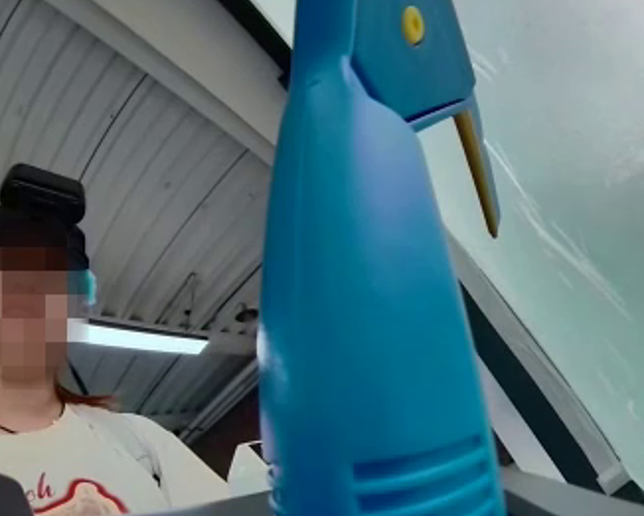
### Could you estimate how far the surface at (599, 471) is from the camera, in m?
0.30

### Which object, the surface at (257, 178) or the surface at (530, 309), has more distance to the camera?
surface at (257, 178)

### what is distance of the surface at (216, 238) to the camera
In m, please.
2.30

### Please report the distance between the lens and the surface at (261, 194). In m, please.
2.20

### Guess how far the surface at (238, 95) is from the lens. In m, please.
1.40

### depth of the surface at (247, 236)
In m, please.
2.42

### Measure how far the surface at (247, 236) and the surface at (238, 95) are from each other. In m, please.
1.18

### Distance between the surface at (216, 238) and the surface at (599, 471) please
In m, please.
2.42

